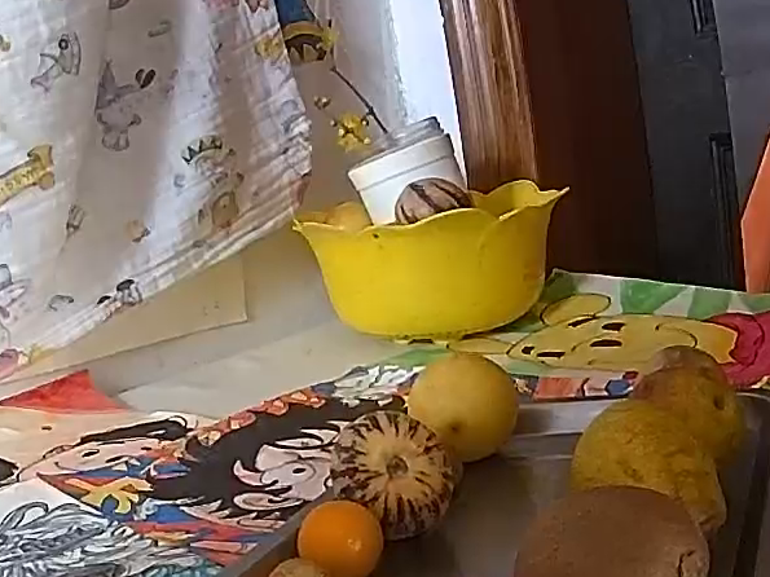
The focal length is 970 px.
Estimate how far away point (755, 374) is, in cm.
53.5
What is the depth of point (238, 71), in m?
0.728
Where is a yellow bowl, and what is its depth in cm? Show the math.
Location: (466, 269)
Opposite edges: (326, 288), (546, 248)
Apparent span = √((546 − 326)² + (288 − 248)²) = 224 px
Actual span ≈ 16.9 cm
Distance from the camera = focal length × actual span / apparent span = 970 × 16.9 / 224 = 73.2 cm
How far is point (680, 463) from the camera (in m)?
0.305
